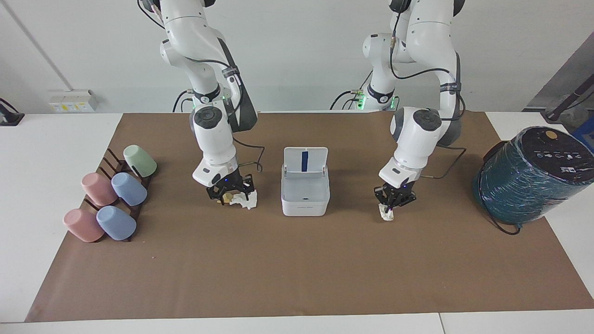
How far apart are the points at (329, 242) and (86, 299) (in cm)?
71.2
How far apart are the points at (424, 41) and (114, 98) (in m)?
1.959
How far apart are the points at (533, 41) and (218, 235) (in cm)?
211.4
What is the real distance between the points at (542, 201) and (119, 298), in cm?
123.1
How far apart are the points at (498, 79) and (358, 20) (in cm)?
111.7
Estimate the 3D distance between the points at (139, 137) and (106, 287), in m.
0.580
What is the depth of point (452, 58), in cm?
74.5
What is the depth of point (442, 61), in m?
0.747
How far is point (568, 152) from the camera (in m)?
0.810
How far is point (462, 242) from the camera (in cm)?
91.4
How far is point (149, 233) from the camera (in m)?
0.911
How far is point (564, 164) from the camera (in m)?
0.781
